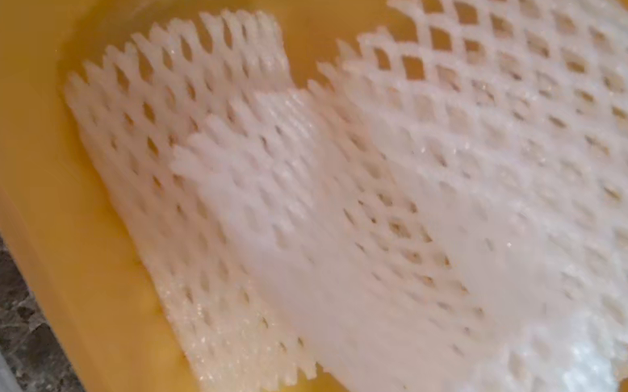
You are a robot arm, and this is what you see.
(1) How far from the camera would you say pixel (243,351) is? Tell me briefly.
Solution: 15.9 cm.
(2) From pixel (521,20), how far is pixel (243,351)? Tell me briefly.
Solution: Approximately 11.1 cm.
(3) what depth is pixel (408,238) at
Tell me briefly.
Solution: Estimated at 14.0 cm.
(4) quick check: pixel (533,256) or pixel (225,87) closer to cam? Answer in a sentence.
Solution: Pixel (533,256) is nearer.
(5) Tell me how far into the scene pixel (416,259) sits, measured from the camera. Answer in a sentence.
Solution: Its depth is about 13.8 cm.
